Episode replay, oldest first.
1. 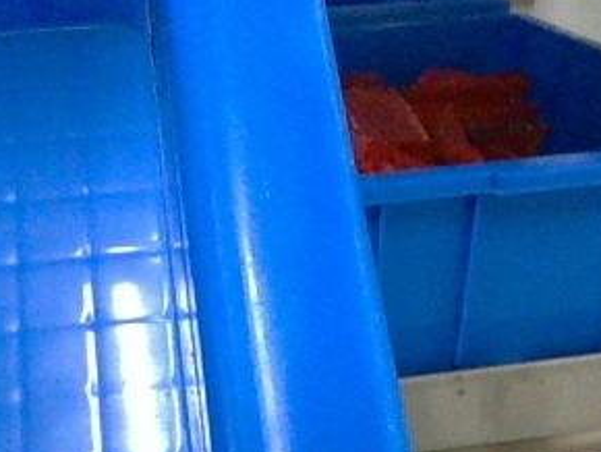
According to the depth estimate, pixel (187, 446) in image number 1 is 0.226 meters from the camera.
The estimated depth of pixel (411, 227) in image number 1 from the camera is 0.574 meters.
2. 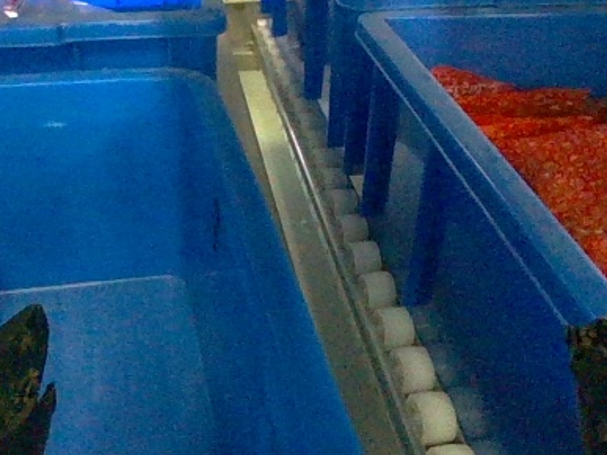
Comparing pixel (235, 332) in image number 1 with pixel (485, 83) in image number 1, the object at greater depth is pixel (485, 83) in image number 1.
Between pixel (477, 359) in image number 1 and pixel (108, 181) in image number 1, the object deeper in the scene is pixel (477, 359) in image number 1.
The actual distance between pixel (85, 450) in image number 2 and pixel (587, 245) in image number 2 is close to 0.301 meters.
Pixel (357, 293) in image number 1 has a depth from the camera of 0.079 meters.
